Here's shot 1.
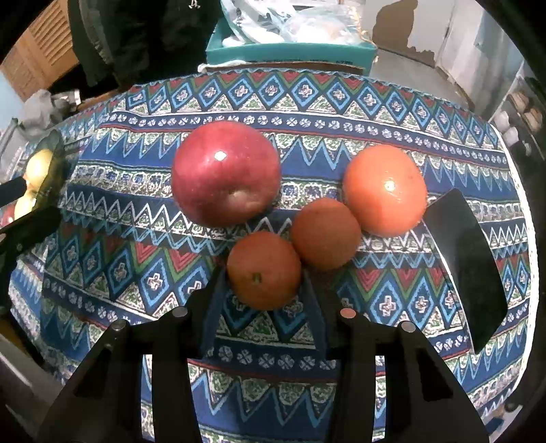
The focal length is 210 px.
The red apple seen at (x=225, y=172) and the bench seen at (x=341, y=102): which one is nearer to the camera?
red apple
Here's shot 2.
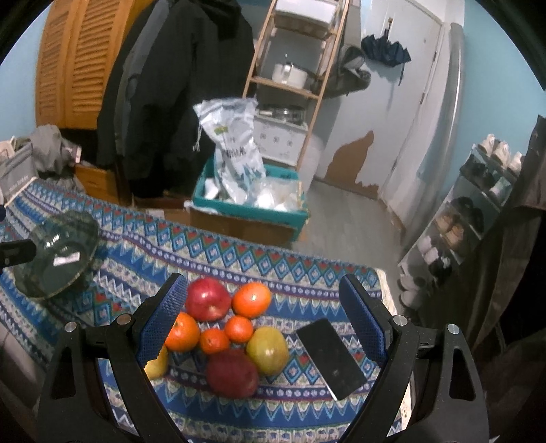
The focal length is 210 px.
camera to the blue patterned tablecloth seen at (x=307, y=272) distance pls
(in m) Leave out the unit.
0.426
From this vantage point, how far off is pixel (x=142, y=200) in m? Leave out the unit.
0.838
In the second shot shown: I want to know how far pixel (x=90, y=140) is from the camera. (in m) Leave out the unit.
0.785
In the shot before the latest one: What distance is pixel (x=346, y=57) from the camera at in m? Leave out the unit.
0.305
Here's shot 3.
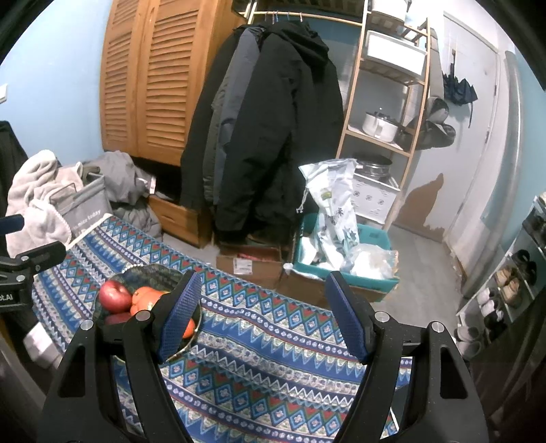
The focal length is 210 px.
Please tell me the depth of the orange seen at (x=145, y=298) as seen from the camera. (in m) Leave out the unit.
0.336
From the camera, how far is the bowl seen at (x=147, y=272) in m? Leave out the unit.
0.429
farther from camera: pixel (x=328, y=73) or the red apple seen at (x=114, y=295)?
pixel (x=328, y=73)
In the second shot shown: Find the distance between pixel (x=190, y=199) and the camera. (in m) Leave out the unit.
0.873
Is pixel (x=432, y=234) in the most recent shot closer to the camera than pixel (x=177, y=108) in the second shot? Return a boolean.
False
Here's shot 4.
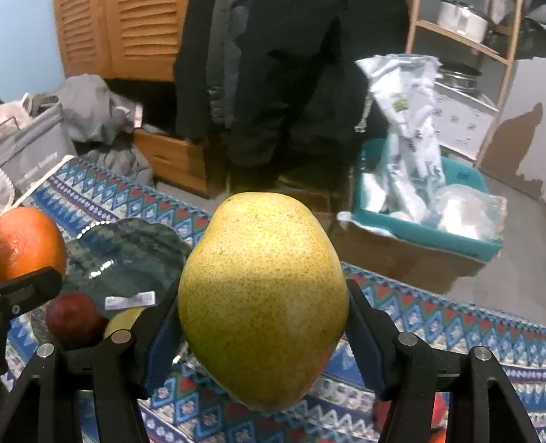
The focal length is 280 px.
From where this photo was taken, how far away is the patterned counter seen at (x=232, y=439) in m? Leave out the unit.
0.202
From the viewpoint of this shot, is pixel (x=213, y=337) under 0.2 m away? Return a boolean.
True
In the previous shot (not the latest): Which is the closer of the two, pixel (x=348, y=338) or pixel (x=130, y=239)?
pixel (x=348, y=338)
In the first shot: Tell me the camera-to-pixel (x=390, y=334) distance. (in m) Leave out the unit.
0.063
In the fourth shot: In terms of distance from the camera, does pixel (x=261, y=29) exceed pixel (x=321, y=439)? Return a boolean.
True
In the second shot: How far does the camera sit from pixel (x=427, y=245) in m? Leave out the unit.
0.904
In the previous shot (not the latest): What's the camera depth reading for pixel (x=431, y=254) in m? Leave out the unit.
1.294
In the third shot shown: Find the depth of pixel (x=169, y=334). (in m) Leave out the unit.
0.068
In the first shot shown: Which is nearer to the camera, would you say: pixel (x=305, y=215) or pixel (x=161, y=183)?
pixel (x=305, y=215)
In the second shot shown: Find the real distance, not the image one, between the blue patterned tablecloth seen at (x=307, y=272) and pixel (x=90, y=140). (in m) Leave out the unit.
1.215
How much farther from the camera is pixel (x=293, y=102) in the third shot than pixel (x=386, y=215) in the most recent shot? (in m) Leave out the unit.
0.096
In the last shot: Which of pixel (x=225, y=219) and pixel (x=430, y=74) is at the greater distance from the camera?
pixel (x=430, y=74)
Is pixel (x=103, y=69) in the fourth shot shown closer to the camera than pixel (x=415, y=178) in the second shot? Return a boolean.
True
